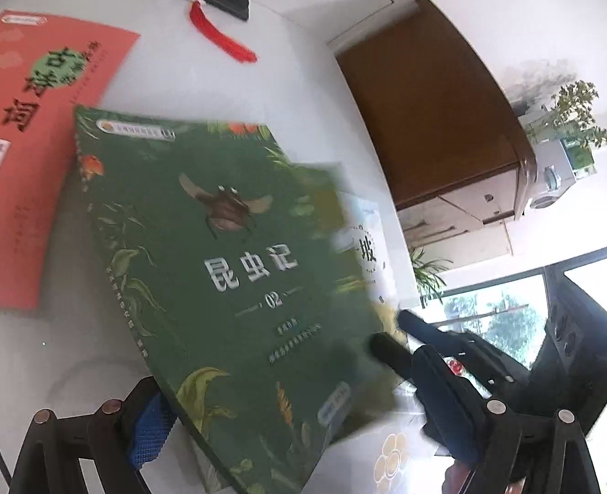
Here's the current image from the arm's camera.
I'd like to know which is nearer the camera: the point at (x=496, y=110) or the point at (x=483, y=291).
the point at (x=496, y=110)
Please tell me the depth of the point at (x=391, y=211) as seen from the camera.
40.4 centimetres
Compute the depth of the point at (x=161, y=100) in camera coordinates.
17.2 centimetres
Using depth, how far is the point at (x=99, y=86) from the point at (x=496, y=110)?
46.6 centimetres
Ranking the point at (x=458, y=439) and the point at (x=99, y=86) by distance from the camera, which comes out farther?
the point at (x=99, y=86)
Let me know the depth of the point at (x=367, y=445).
22.3 centimetres
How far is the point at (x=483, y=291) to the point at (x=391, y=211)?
148.5 centimetres
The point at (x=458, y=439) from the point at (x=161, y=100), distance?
25.4 centimetres
